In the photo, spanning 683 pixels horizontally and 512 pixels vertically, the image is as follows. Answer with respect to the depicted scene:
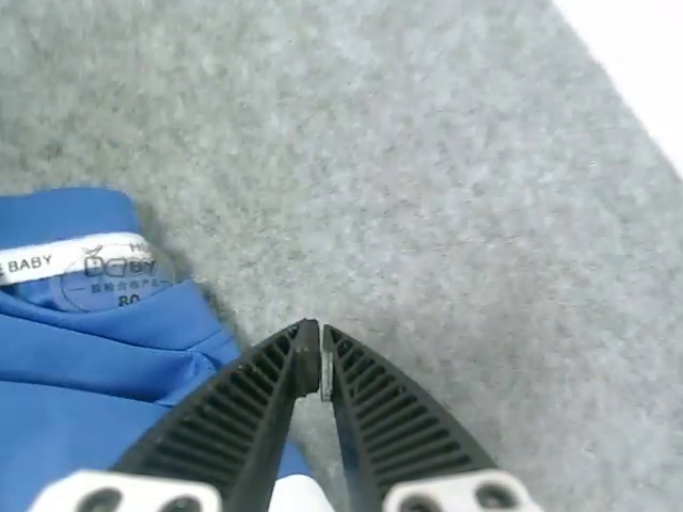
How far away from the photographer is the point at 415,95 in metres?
0.210

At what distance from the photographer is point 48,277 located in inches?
5.58

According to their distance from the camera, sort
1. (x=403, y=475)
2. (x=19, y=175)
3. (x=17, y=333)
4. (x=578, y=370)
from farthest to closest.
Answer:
(x=578, y=370) → (x=19, y=175) → (x=17, y=333) → (x=403, y=475)

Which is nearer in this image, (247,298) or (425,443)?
(425,443)

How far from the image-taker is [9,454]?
5.44 inches

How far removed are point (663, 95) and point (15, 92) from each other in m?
0.282

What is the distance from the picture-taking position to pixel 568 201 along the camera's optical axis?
224 millimetres

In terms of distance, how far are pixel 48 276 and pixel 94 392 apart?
1.49 inches

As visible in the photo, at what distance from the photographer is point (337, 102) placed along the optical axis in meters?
0.199

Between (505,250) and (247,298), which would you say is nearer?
(247,298)

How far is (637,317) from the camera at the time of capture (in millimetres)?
223

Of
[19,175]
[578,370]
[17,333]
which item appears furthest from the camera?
[578,370]

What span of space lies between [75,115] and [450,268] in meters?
0.151

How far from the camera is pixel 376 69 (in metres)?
0.207

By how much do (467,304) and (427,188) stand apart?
0.052m

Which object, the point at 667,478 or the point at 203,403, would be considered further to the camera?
the point at 667,478

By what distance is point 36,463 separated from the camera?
140 mm

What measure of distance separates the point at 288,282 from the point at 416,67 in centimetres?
11.2

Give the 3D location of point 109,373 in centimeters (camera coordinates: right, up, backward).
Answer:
(-7.5, -3.6, -14.9)

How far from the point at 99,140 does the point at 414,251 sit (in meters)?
0.123

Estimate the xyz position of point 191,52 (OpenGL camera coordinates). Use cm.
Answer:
(-6.1, 7.8, -18.4)

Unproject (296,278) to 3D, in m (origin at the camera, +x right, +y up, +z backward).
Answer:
(-0.021, -0.008, -0.180)

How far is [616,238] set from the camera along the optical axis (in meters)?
0.228
